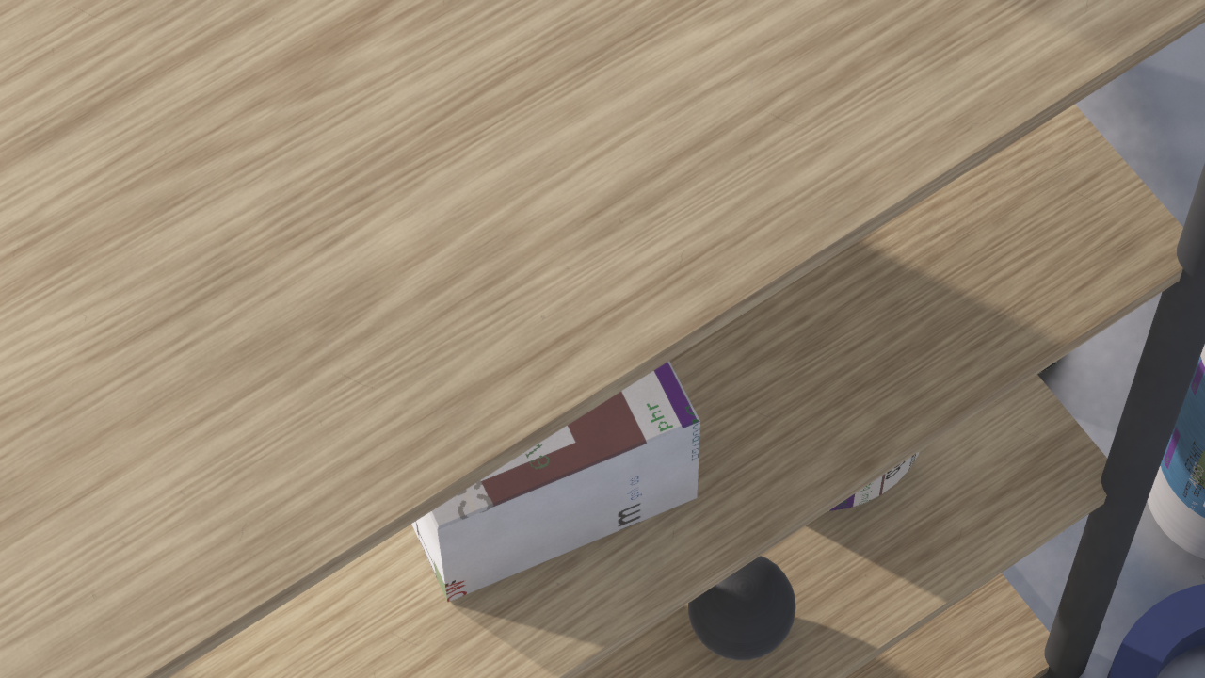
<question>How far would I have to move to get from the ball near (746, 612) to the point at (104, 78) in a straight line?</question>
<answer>386 mm or so.</answer>
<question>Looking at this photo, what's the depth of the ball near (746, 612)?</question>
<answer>Roughly 1158 mm.</answer>
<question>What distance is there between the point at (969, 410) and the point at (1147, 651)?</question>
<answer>Roughly 381 mm in a straight line.</answer>
